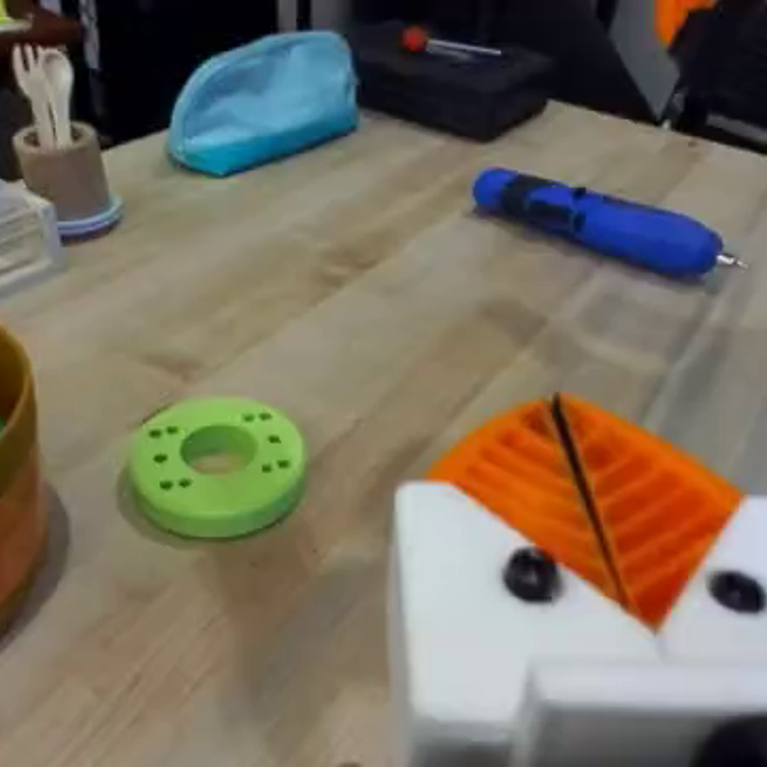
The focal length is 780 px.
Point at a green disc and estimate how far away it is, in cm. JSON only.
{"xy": [216, 454], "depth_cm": 40.6}
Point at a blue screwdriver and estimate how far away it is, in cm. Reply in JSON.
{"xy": [655, 237], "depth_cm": 59.3}
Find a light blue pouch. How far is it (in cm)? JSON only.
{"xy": [267, 96], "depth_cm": 71.6}
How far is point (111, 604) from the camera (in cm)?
33.4
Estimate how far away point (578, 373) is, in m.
0.499
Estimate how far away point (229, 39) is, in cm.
233.4
